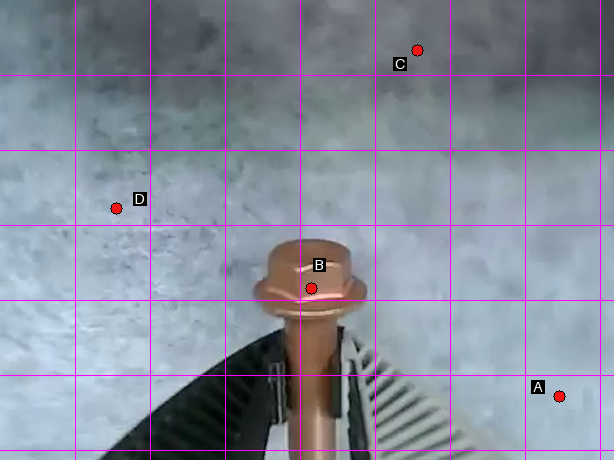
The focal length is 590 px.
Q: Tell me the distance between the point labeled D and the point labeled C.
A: 6.8 centimeters
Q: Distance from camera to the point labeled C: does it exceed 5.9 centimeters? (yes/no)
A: yes
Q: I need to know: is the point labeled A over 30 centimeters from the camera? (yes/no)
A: no
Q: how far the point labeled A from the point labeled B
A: 7.3 centimeters
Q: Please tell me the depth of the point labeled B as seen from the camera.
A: 10.5 centimeters
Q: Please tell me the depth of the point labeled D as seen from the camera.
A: 12.5 centimeters
